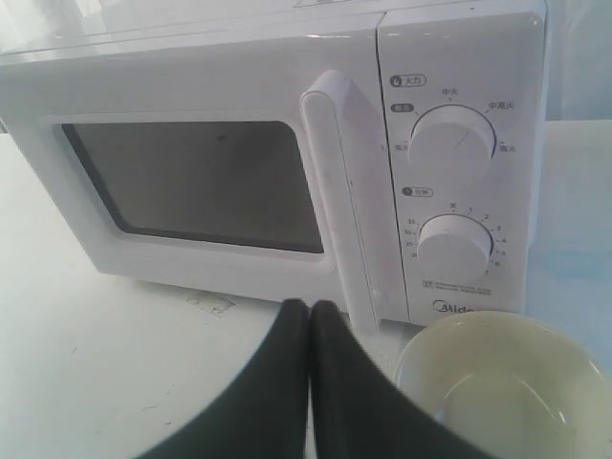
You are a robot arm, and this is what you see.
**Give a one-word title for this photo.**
Microwave

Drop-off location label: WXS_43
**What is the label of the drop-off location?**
WXS_43

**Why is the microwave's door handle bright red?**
It isn't red; the handle is white.

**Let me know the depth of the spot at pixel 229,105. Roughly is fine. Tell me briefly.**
About 32 cm from the camera.

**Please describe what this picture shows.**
A white microwave with two round knobs sits on a pale surface, with a light-coloured round bowl in front of it and dark gripper fingers at the bottom edge.

